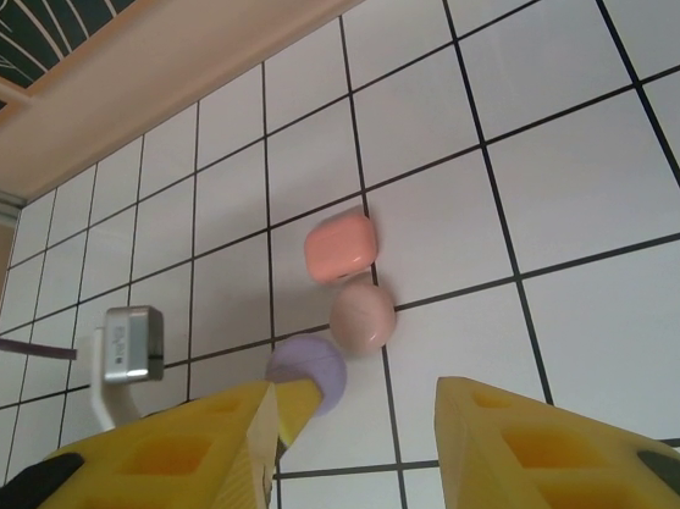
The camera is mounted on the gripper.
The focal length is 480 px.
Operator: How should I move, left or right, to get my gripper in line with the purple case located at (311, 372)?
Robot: The purple case located at (311, 372)? left.
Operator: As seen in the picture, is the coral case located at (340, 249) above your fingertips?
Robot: Yes.
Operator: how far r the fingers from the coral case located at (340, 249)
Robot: Estimated at 10.5 inches.
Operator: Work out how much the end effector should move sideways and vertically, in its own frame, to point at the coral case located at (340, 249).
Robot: It's 0.3 inches left and 4.0 inches down in the gripper's frame.
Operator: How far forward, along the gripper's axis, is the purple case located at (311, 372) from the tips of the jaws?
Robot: 6.0 inches.
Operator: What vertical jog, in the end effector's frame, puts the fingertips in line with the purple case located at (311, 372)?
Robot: It's 5.3 inches down in the gripper's frame.
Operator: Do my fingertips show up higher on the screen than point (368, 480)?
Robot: Yes.
